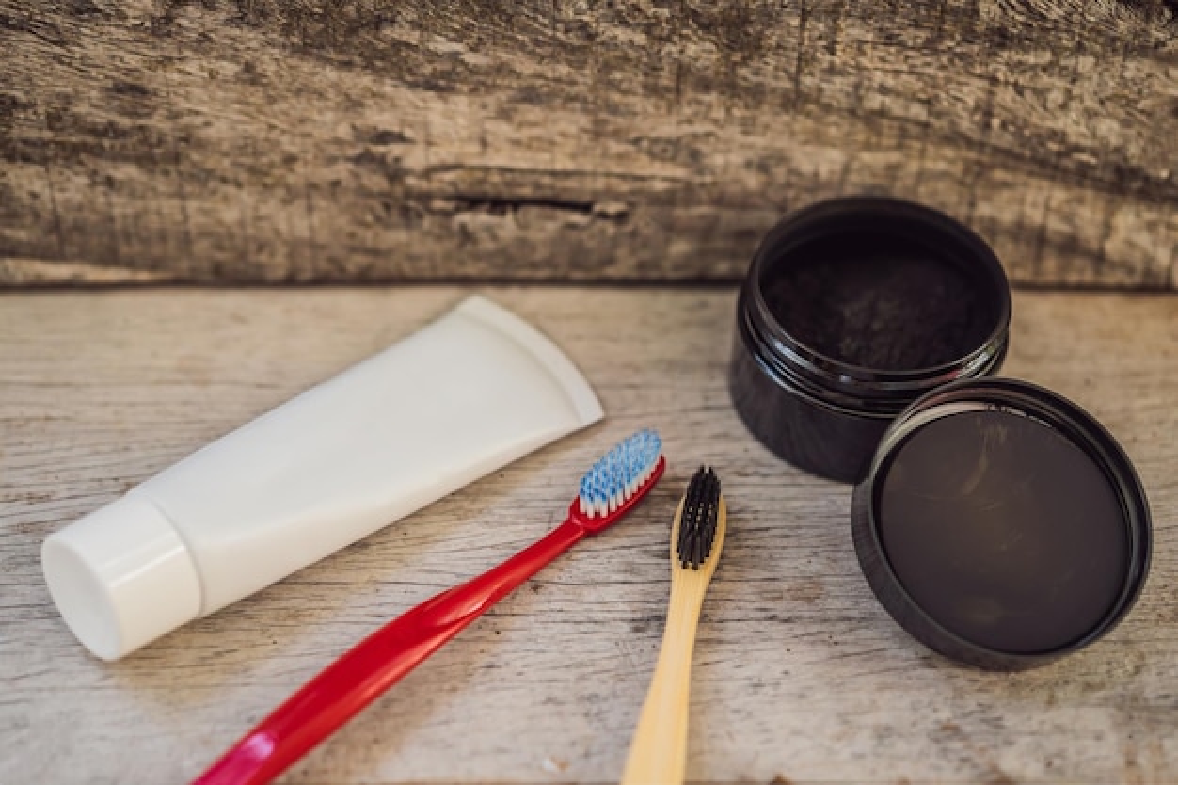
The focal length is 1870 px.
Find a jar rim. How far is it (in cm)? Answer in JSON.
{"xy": [853, 373], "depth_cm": 44.4}
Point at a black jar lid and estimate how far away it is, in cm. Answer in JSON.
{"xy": [1000, 526], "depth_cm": 44.0}
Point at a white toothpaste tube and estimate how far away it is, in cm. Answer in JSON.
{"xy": [317, 477], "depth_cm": 44.4}
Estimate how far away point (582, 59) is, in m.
0.480
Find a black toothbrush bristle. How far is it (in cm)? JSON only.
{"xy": [699, 518], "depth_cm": 44.9}
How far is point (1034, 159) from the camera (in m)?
0.502
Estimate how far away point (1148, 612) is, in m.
0.451
